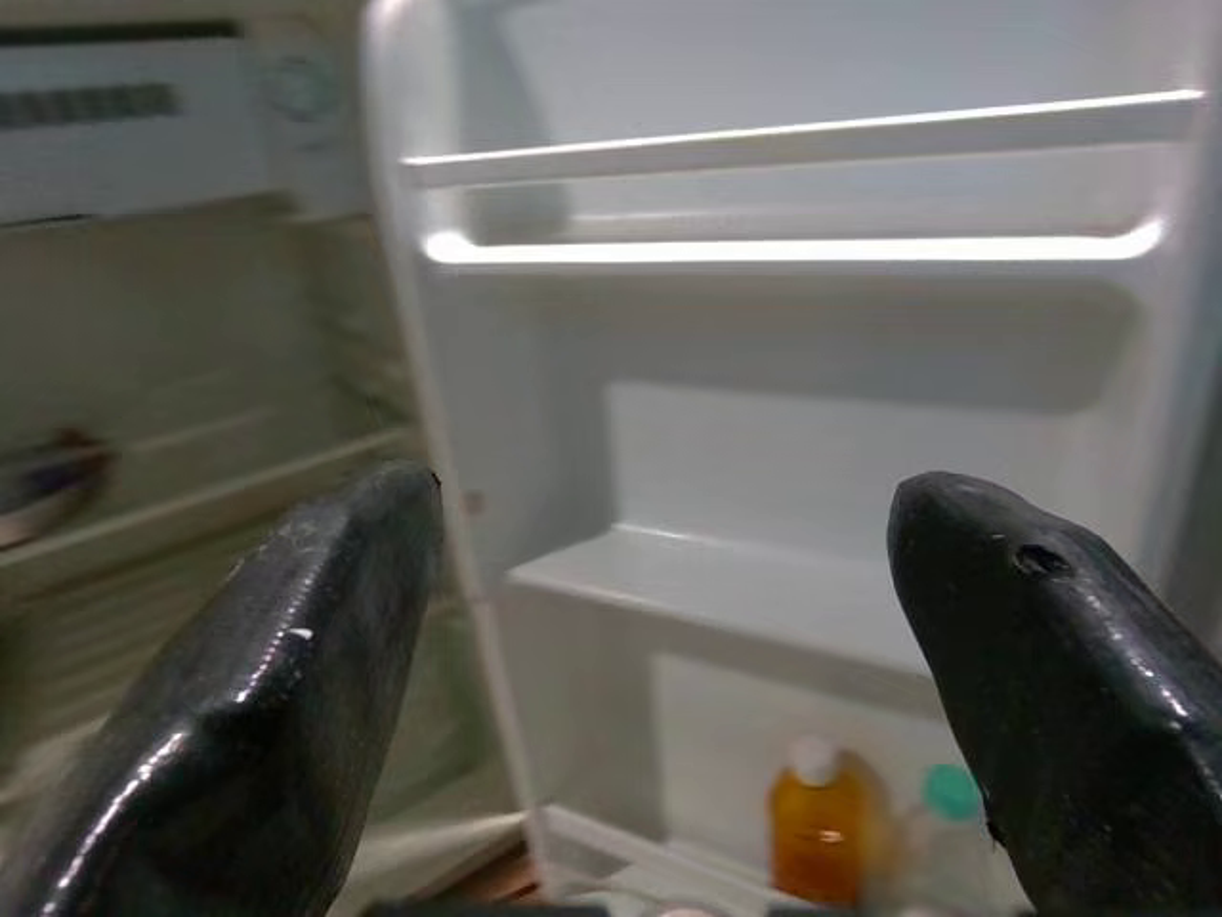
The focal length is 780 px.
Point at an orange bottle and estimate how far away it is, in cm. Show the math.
Pixel: (814, 826)
Edge pixels: (772, 821), (869, 821)
Size in the image = 869 - 772 = 97 px
Real size ≈ 6.4 cm
Distance = focal length * real size / size in the image = 780 * 6.4 / 97 = 51.5 cm
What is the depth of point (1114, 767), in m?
0.062
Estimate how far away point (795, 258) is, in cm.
31.5
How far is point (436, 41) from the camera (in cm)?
41.1
